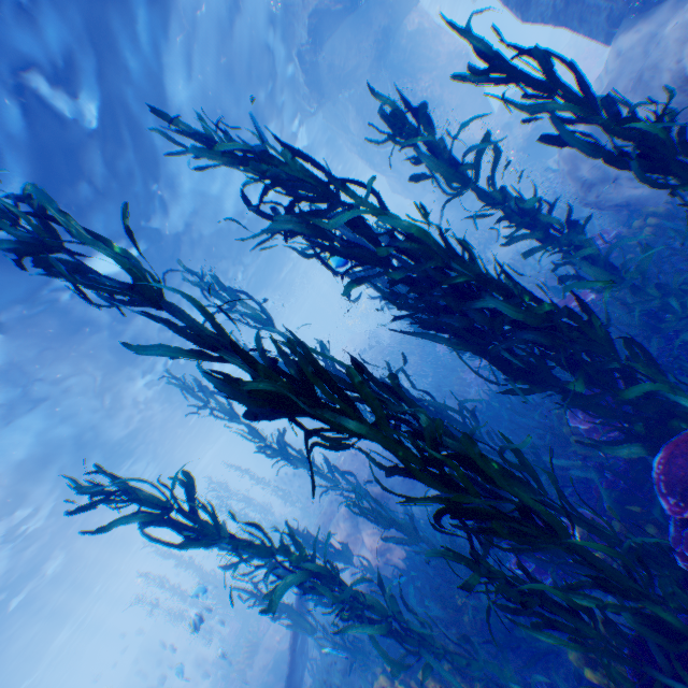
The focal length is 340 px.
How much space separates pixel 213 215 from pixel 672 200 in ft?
50.5

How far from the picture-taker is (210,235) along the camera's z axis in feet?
53.3

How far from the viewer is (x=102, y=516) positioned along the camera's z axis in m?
23.6

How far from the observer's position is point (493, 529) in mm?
2639

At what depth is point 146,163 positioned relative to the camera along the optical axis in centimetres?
1034

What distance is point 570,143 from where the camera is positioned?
3510 millimetres

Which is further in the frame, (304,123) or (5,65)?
(304,123)

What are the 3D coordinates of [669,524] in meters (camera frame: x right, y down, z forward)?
(3.30, 1.83, 3.49)

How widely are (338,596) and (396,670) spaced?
146cm

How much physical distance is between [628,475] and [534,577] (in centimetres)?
275

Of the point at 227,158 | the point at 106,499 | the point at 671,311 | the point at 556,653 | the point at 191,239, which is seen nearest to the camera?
the point at 227,158

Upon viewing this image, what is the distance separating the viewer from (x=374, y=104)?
1816cm

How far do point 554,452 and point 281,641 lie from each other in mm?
15109

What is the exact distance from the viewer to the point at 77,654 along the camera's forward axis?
42250mm

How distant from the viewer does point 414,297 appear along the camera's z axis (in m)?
4.12

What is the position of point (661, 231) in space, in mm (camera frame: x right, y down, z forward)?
(6136, -2170, 6645)

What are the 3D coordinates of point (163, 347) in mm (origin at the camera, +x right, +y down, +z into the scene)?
(-1400, 29, 2674)

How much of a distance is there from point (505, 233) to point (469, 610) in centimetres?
1717

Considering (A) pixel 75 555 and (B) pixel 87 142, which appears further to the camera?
(A) pixel 75 555

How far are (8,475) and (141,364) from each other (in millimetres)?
6255

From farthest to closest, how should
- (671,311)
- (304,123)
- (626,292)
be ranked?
(304,123) → (626,292) → (671,311)

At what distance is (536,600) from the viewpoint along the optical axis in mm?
2951
